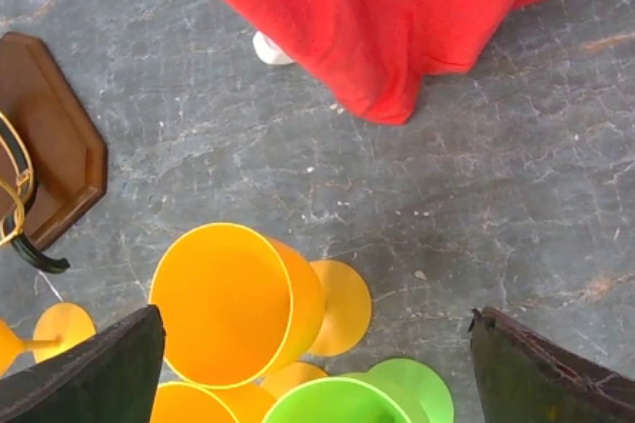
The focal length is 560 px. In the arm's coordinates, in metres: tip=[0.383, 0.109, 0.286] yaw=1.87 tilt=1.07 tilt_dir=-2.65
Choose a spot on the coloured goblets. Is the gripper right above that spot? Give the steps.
Coloured goblets: pixel (315, 326)
Spot straight below the gripper: (443, 336)
Gap right in the picture: about -0.054 m
Gap up in the picture: about 0.004 m
Picture right, in the arm's axes = (cos(yaw), sin(yaw)) = (cos(1.87), sin(1.87)) = (-0.295, 0.956)
Picture up, in the arm's axes = (-sin(yaw), cos(yaw)) = (-0.956, -0.295)
Move = gap right * picture right + gap up * picture up = -0.054 * (-0.295, 0.956) + 0.004 * (-0.956, -0.295) = (0.012, -0.053) m
New position = tip + move = (0.383, 0.109) + (0.012, -0.053) = (0.395, 0.056) m
Length of the move = sqrt(0.012^2 + (-0.053)^2) = 0.054 m
Lined up (within 0.02 m)? 0.054 >= 0.02, so no
